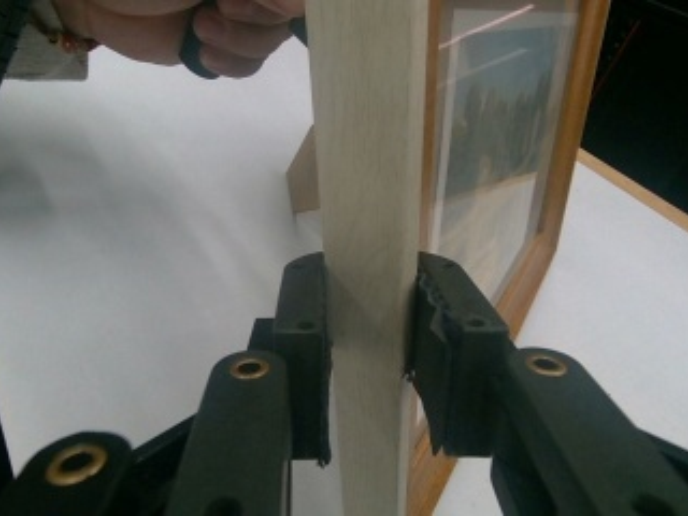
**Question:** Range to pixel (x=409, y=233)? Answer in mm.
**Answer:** I'd estimate 87 mm.

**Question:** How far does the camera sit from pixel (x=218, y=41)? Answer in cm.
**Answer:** Approximately 19.8 cm.

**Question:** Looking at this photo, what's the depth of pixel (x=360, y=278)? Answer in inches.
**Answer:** It's about 3.7 in away.

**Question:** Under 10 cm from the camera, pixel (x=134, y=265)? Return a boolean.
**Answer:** false

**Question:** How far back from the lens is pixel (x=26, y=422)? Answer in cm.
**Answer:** Approximately 16.5 cm.

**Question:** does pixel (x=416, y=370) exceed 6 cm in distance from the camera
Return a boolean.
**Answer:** true

